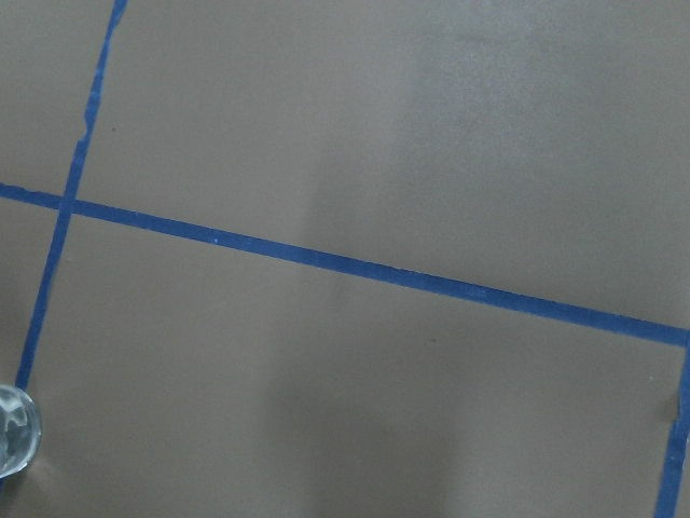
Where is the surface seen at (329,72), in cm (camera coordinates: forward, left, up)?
(32.1, 1.1, 11.9)

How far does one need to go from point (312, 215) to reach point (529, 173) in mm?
134

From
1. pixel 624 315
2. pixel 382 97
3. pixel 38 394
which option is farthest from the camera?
pixel 38 394

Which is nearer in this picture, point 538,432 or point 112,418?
point 538,432

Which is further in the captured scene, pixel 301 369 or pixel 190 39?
pixel 190 39

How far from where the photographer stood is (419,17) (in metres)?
0.314

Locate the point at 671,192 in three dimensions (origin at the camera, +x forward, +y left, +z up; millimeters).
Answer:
(281, -184, 37)

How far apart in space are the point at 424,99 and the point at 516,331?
0.151 meters

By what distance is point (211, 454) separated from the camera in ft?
1.028

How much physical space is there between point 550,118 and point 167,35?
0.258 metres

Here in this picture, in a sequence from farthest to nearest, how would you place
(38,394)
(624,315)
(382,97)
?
(38,394), (382,97), (624,315)

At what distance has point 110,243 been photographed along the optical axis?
0.338 metres

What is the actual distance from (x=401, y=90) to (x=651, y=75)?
0.145 metres

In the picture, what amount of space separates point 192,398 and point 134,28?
0.843 feet

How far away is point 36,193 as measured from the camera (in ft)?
1.150

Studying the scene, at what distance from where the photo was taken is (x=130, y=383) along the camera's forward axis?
0.327 m

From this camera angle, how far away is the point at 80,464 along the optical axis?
32.8cm

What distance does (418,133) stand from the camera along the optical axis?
12.13 inches

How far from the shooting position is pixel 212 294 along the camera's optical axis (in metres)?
0.322

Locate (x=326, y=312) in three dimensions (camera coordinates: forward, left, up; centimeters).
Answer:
(30.9, 1.3, -3.4)

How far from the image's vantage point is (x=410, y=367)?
0.298 metres

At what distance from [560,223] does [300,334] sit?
168 millimetres
